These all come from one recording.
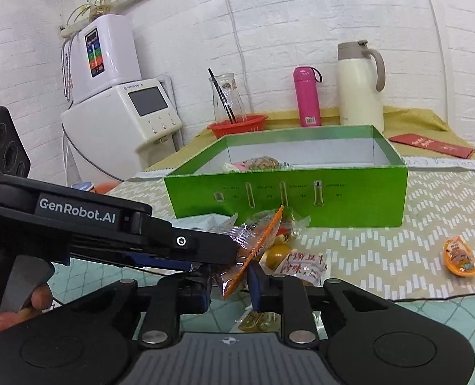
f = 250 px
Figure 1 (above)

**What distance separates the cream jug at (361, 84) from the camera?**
around 551 mm

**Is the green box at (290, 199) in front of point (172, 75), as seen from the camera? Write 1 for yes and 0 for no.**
1

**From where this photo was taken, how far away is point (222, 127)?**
around 671 mm

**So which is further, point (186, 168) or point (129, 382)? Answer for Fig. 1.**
point (186, 168)

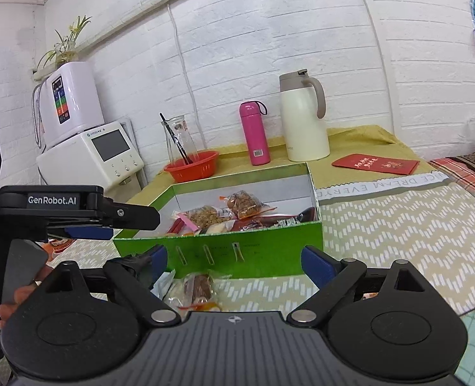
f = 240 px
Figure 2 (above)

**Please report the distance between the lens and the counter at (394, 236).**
around 259 mm

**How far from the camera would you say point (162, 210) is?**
around 434 mm

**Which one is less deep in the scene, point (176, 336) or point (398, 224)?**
point (176, 336)

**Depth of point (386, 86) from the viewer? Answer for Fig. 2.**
around 605 mm

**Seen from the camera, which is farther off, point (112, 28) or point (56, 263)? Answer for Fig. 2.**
point (112, 28)

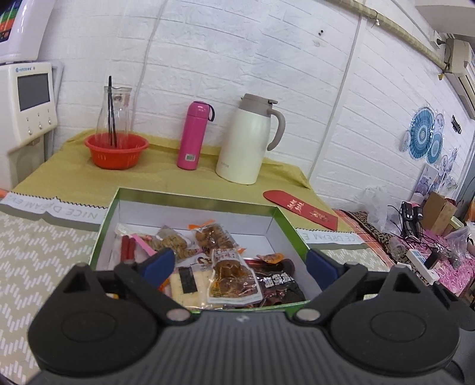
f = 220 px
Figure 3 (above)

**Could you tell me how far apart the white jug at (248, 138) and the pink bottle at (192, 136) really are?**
around 153 mm

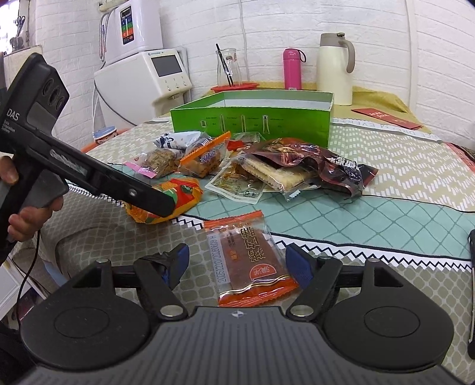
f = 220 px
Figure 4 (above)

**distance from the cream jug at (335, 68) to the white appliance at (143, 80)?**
around 718 mm

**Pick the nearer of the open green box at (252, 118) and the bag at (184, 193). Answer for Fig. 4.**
the bag

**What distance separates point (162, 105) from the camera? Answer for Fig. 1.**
around 833 mm

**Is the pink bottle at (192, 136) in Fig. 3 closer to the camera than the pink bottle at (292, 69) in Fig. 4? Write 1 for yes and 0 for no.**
1

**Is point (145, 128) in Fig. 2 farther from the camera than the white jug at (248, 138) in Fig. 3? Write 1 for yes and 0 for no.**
1

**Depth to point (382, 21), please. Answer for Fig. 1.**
around 526 mm

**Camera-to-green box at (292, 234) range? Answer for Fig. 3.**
around 344 mm

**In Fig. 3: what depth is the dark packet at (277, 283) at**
around 277 mm

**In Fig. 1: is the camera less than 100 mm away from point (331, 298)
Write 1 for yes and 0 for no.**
1

